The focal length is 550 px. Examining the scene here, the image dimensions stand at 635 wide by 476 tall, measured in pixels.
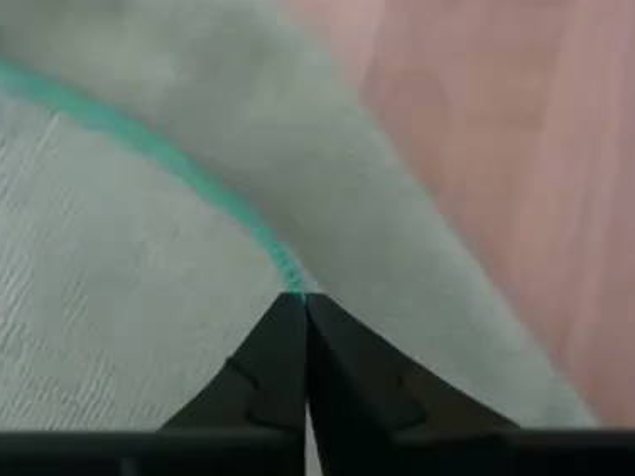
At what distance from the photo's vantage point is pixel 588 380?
14.5 centimetres

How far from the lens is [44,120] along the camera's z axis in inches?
5.74

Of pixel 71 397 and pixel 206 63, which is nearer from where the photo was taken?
pixel 71 397

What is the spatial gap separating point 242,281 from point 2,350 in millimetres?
65

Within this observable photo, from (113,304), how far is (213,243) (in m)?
0.03

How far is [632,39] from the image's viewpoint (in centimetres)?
15.0

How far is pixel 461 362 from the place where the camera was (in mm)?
145

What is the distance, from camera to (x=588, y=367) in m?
0.15

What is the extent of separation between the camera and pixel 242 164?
0.15m

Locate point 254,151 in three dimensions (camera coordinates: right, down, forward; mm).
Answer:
(-18, -25, 153)

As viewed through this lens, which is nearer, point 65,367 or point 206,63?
point 65,367

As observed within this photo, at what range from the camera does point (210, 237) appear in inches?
5.67

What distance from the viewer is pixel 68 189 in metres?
0.14

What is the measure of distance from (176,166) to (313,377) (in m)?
0.08

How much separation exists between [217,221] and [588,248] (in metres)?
0.10

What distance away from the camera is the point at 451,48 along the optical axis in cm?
15.5

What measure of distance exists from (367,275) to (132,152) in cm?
7.3

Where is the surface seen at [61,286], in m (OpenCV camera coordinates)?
(-0.068, 0.013, 0.139)

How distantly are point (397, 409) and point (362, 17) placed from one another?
125mm

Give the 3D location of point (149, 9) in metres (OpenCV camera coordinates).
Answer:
(-0.051, -0.069, 0.158)
